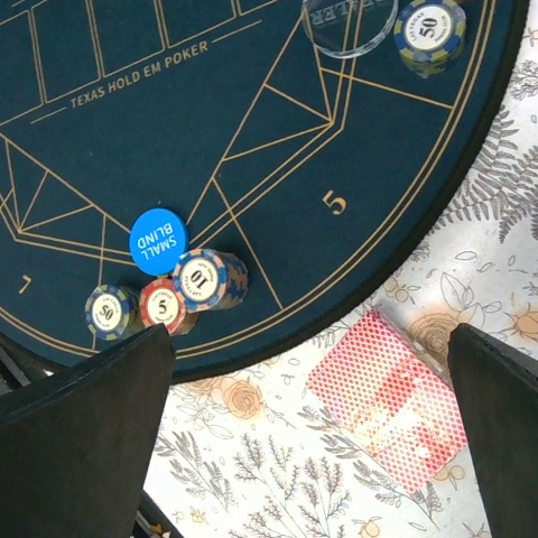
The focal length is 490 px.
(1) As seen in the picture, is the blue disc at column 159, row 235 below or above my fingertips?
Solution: In the picture, the blue disc at column 159, row 235 is above the fingertips.
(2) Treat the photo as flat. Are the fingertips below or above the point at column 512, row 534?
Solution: In the photo, the fingertips are above the point at column 512, row 534.
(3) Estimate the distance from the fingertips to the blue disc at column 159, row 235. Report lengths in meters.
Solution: Looks like 0.242 meters.
